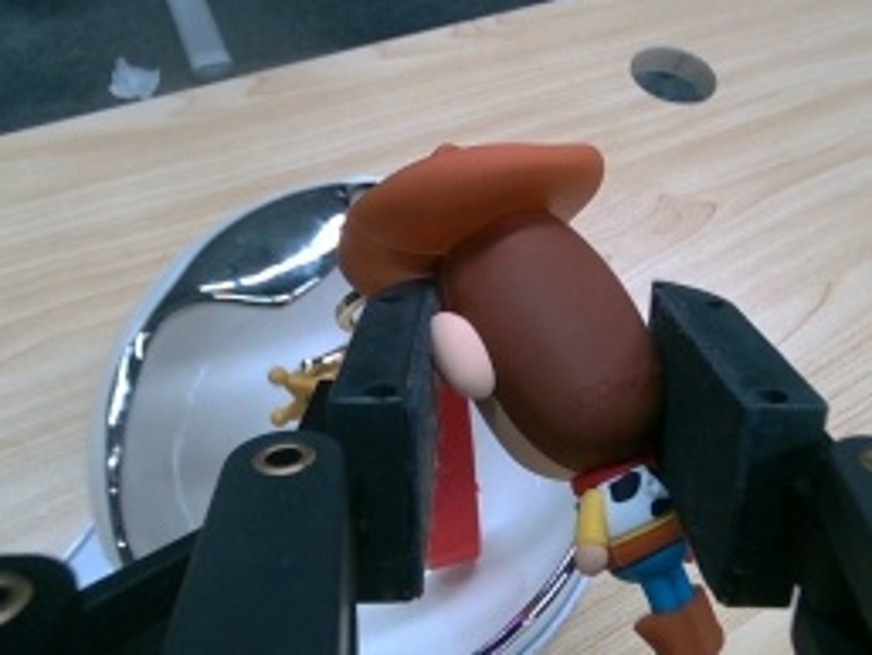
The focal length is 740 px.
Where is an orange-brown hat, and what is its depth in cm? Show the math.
Location: (473, 198)
Edge pixels: (447, 143), (481, 236)
Span in the image = sqrt((481 - 447)^2 + (236 - 143)^2) = 99 px
Actual span ≈ 1.4 cm
Depth = focal length * actual span / span in the image = 740 * 1.4 / 99 = 10.5 cm
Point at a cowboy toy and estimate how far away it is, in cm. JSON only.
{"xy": [547, 347], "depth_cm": 9.4}
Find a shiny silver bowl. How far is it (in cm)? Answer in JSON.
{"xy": [178, 385], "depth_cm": 16.2}
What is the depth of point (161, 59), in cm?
133.2
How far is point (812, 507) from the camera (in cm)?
7.2
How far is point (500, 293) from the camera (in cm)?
9.9
